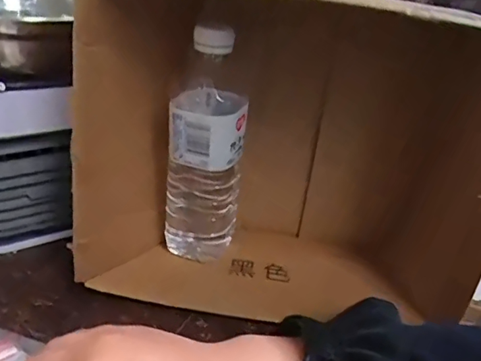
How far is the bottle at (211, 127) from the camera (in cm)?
44.1
